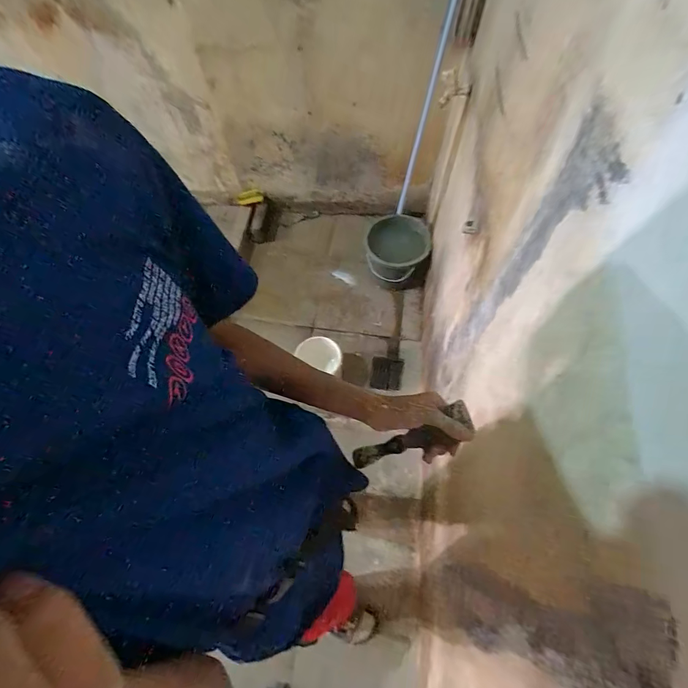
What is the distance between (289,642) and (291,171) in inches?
71.08

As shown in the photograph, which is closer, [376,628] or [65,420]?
[65,420]

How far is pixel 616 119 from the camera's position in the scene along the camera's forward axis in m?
0.408

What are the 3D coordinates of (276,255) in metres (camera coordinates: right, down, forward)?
(-0.353, -0.461, 1.937)

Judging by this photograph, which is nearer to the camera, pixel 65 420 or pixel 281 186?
pixel 65 420

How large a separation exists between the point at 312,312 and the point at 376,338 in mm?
361

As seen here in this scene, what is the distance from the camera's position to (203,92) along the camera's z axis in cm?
155.1

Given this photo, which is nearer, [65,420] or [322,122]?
[65,420]

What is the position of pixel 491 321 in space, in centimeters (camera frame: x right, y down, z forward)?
(30.0, -4.5, 75.6)

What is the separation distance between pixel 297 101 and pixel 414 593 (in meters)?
1.941

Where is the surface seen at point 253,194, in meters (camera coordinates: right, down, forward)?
(-0.452, -0.749, 1.860)

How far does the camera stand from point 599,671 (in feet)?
1.130

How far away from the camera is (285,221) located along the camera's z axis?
191.3cm

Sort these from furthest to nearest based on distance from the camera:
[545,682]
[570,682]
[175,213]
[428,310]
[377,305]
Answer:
[377,305]
[428,310]
[545,682]
[570,682]
[175,213]

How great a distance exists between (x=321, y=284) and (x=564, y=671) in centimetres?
164.5

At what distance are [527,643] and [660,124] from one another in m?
0.610

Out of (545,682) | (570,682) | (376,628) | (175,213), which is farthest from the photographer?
(376,628)

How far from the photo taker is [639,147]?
370mm

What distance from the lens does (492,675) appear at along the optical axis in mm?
584

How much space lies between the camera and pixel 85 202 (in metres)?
0.261

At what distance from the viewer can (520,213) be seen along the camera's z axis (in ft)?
2.167

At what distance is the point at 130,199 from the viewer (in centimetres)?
26.6

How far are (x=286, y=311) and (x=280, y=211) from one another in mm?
508
